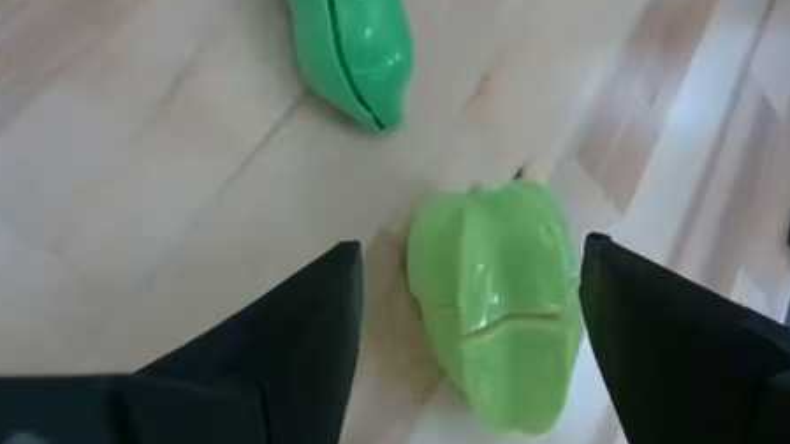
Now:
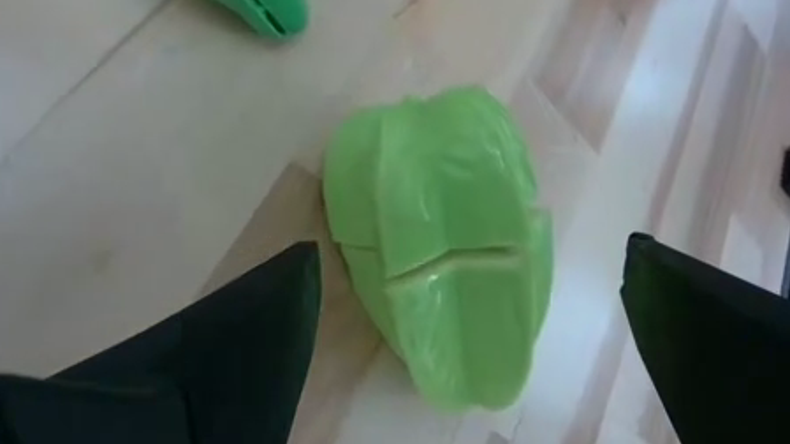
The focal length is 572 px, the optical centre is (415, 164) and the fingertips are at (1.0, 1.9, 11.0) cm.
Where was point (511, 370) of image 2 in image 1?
[548, 407]
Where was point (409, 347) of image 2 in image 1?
[472, 386]
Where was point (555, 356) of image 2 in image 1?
[580, 401]
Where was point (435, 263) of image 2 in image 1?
[497, 323]
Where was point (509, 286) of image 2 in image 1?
[553, 344]
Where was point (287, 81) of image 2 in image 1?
[383, 162]
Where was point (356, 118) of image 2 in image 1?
[438, 202]
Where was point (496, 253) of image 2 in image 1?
[544, 319]
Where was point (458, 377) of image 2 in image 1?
[506, 410]
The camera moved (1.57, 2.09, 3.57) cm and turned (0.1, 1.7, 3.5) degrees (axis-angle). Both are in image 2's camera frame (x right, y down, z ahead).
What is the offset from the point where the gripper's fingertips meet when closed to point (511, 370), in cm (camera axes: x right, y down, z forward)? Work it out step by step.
Same point in image 1: (548, 407)
Lens distortion: small
Without the rotation = (548, 407) rotated by (-0.1, -1.7, -3.5) degrees = (545, 399)
Shift in x = 545 - 511 = 34 px
Pixels from centre = 545 - 415 = 130 px
Depth = (focal length * move right - pixels from centre * move ahead) / shift = (572 * 1.57 - 130 * 3.57) / 34 = (898.04 - 464.1) / 34 = 433.94 / 34 = 12.8 cm
Right of the camera = (x - centre x) * depth / focal length = (511 - 415) * 12.8 / 572 = 2.1 cm
Down from the camera = (y - centre y) * depth / focal length = (370 - 164) * 12.8 / 572 = 4.6 cm
From the fingertips = (right, down, depth) - fingertips = (2.1, 4.6, 12.8) - (1.0, 1.9, 11.0) = (1.1, 2.7, 1.8) cm
If I closed now, would that point be between the fingertips? no
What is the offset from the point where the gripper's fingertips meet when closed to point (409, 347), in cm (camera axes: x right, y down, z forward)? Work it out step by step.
Same point in image 1: (472, 386)
Lens distortion: small
Without the rotation = (472, 386) rotated by (-0.1, -1.7, -3.5) degrees = (468, 383)
Shift in x = 468 - 409 = 59 px
Pixels from centre = 468 - 415 = 53 px
Depth = (focal length * move right - pixels from centre * move ahead) / shift = (572 * 1.57 - 53 * 3.57) / 59 = (898.04 - 189.21) / 59 = 708.83 / 59 = 12.0 cm
Right of the camera = (x - centre x) * depth / focal length = (409 - 415) * 12.0 / 572 = -0.1 cm
Down from the camera = (y - centre y) * depth / focal length = (347 - 164) * 12.0 / 572 = 3.8 cm
From the fingertips = (right, down, depth) - fingertips = (-0.1, 3.8, 12.0) - (1.0, 1.9, 11.0) = (-1.1, 1.9, 1.0) cm
If I closed now, would that point be between the fingertips? no
